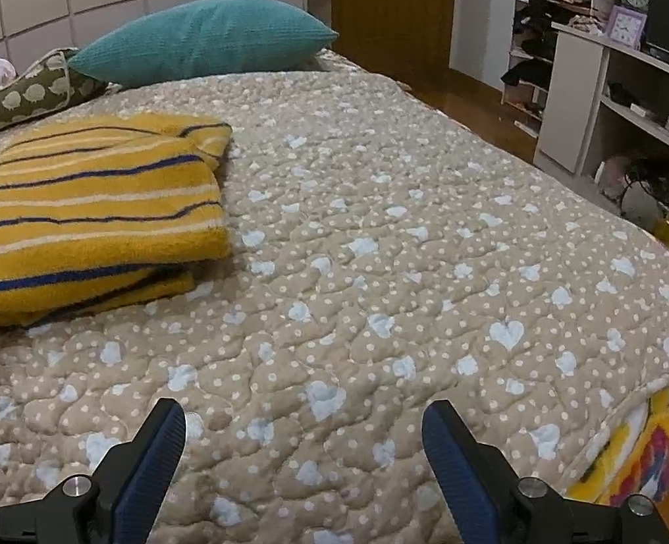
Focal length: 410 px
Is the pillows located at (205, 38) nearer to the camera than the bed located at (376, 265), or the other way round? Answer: The bed.
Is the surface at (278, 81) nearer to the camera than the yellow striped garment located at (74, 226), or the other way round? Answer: The yellow striped garment located at (74, 226).
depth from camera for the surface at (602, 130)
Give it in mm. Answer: 1293 millimetres.
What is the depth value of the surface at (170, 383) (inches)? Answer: 6.3 inches.
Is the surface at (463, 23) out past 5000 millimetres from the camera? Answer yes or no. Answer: No.
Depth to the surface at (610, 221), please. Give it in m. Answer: 0.252 metres.
